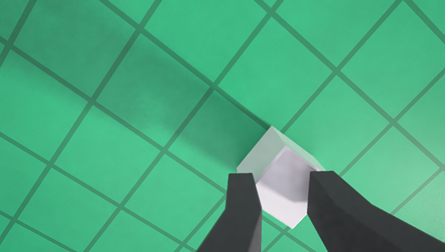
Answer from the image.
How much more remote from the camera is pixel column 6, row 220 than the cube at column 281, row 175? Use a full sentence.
From the viewpoint, pixel column 6, row 220 is farther than the cube at column 281, row 175 by approximately 36 mm.
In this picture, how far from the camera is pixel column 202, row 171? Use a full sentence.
The range from the camera to pixel column 202, row 171 is 140 mm.
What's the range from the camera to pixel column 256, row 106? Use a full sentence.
Pixel column 256, row 106 is at a depth of 131 mm.
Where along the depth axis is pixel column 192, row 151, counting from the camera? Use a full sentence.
Relative to the camera, pixel column 192, row 151 sits at a depth of 137 mm.
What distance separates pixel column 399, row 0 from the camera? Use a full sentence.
The image puts pixel column 399, row 0 at a depth of 118 mm.
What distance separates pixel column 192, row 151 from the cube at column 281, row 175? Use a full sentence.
The Euclidean distance from pixel column 192, row 151 to the cube at column 281, row 175 measures 49 mm.
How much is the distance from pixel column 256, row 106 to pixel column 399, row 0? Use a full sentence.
As the crow flies, pixel column 256, row 106 to pixel column 399, row 0 is 80 mm.
